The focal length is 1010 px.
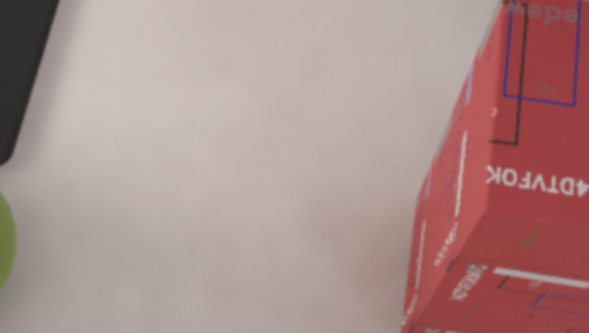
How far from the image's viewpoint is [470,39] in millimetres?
527

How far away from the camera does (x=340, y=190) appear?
1.623 ft

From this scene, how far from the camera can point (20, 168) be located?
0.494 metres

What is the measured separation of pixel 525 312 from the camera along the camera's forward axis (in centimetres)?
37.5

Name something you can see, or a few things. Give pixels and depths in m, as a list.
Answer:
- box (572, 180): 0.289 m
